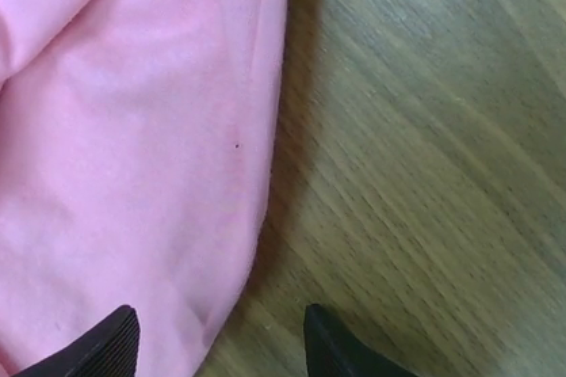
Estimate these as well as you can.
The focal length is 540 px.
What's the lateral misalignment of the pink t-shirt located at x=73, y=136 relative to the jaws, in cm?
4.6 centimeters to the left.
Distance the end effector must still advance to draw level with the pink t-shirt located at x=73, y=136, in cm?
5.2 centimeters.
